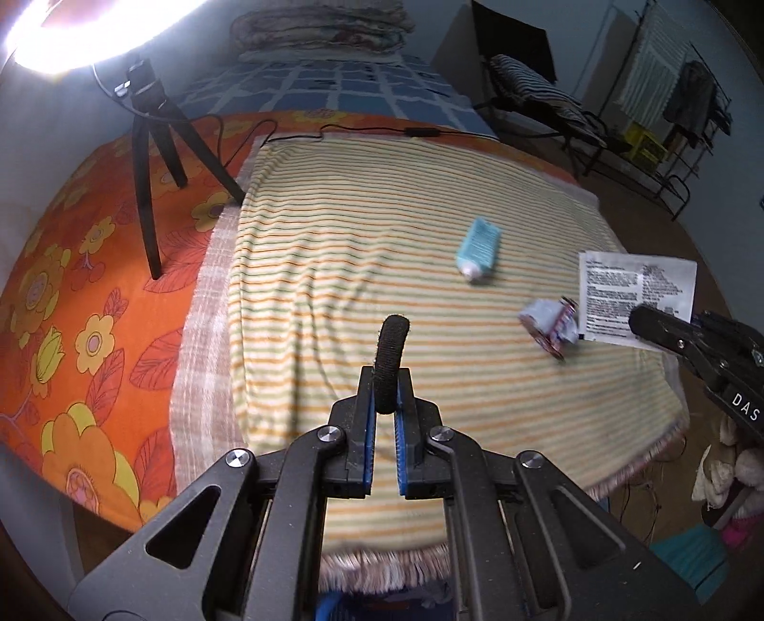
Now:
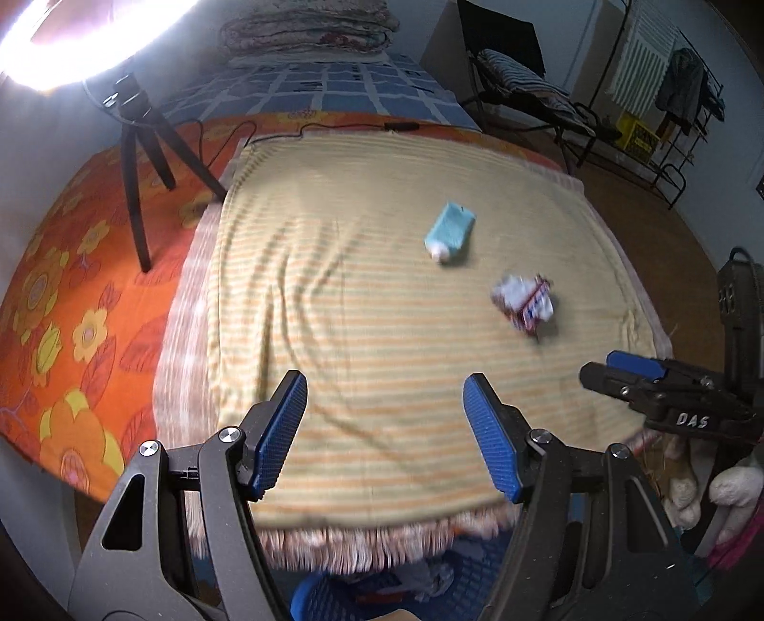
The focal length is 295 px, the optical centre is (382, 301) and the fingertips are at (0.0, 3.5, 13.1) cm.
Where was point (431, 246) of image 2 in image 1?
[462, 263]
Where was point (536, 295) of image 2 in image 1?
[562, 317]
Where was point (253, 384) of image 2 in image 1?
[286, 410]
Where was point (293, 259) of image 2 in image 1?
[322, 272]
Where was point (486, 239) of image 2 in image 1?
[512, 256]
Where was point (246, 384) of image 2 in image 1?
[277, 409]
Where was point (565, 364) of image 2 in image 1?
[585, 385]
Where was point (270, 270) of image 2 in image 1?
[297, 283]
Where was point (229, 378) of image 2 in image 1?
[257, 402]
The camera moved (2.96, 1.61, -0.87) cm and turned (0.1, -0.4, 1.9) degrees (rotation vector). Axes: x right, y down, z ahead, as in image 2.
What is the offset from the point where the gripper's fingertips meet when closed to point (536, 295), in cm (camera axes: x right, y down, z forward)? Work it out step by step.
Match in image 1: (562, 317)
Lens distortion: too large to triangulate
Depth ≈ 25.2 cm
Right of the camera ≈ 14.5 cm
Down from the camera ≈ -0.5 cm
From the fingertips = (right, down, depth) − fingertips = (14.5, -0.5, 25.2) − (0.0, 3.5, 13.1) = (14.5, -4.0, 12.1) cm
Between the fingers? no
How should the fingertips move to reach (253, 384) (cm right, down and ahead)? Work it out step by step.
Match in image 1: (286, 410)
Lens distortion: too large to triangulate
Depth ≈ 18.7 cm
Right of the camera ≈ -9.1 cm
Down from the camera ≈ 5.8 cm
From the fingertips = (right, down, depth) − fingertips = (-9.1, 5.8, 18.7) − (0.0, 3.5, 13.1) = (-9.1, 2.3, 5.6) cm
Between the fingers? no
